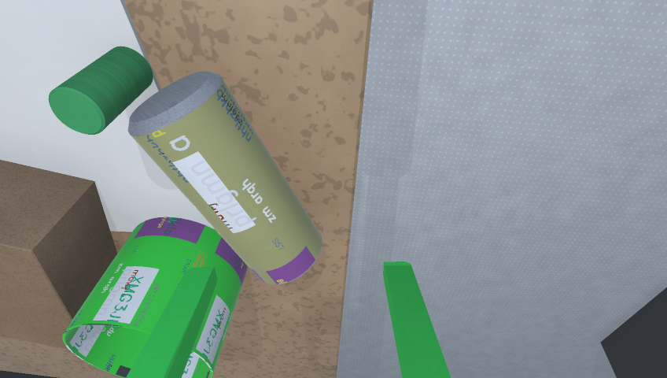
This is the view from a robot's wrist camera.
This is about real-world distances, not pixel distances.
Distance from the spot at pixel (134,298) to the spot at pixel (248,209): 10.7 cm
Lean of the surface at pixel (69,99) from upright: 90 deg
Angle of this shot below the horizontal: 47 deg
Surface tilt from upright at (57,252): 0 deg
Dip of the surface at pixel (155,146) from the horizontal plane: 9 deg
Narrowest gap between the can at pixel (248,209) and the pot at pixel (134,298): 3.4 cm
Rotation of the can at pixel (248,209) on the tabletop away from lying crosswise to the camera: 68 deg
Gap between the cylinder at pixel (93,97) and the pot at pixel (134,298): 11.1 cm
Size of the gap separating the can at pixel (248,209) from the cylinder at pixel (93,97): 0.4 cm
